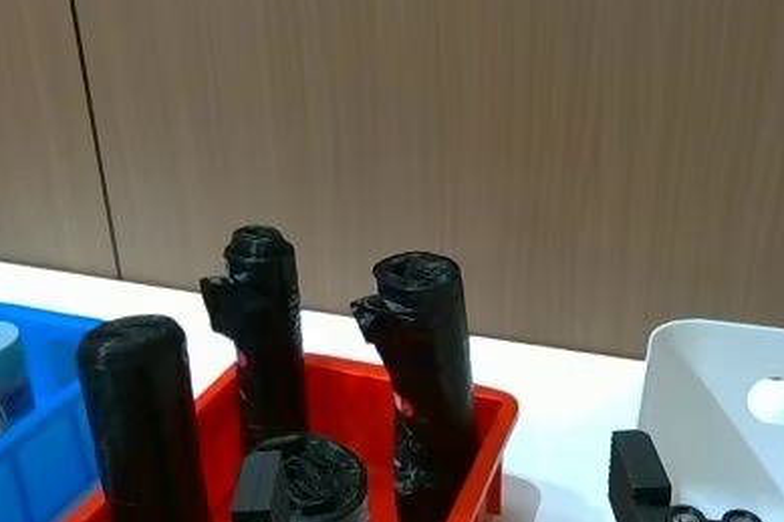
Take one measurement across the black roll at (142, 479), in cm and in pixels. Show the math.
Real size: about 4.1 cm
Edge pixels: (104, 485), (202, 470)
Apparent size = sqrt((202 - 104)^2 + (485 - 470)^2) = 99 px
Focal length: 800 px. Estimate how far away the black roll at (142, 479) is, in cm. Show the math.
Distance = focal length * real size / apparent size = 800 * 4.1 / 99 = 33.1 cm
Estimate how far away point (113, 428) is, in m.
0.333
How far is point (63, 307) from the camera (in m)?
0.714
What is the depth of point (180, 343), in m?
0.341
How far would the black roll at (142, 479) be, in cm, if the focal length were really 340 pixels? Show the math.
Distance = focal length * real size / apparent size = 340 * 4.1 / 99 = 14.1 cm
